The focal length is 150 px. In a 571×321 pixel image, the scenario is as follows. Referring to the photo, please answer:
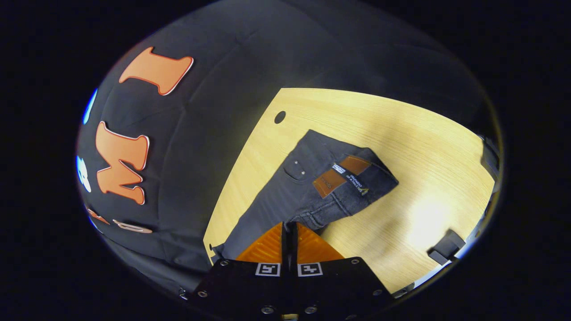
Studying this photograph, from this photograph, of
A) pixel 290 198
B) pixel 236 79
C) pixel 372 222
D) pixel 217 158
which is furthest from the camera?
pixel 217 158

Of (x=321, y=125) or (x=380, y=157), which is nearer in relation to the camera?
(x=380, y=157)

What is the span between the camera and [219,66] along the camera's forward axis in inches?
13.12

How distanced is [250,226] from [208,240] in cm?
50.8

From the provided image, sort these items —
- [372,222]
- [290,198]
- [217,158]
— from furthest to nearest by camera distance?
1. [217,158]
2. [290,198]
3. [372,222]

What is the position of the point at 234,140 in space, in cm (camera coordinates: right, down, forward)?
(-20.7, -10.9, 53.8)

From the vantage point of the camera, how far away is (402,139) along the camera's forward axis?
188mm

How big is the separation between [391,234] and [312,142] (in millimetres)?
278

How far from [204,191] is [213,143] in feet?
0.830

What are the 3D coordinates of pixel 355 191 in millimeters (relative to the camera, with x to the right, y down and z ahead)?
(111, 49, 207)

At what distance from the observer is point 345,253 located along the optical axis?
187mm

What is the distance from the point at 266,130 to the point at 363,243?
0.479 m

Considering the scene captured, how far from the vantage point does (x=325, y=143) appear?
0.304 meters

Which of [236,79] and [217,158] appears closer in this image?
[236,79]

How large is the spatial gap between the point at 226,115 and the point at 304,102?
10.98 inches

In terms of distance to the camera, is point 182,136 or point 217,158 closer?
point 182,136

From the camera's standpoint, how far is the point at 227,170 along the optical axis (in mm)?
584

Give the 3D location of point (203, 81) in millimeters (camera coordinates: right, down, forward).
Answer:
(-271, -306, 332)

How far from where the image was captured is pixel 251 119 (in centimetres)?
54.0

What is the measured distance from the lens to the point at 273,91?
53.2cm

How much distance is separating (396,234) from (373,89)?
0.698 m

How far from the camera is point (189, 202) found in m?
0.525

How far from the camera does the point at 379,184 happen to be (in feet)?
0.621
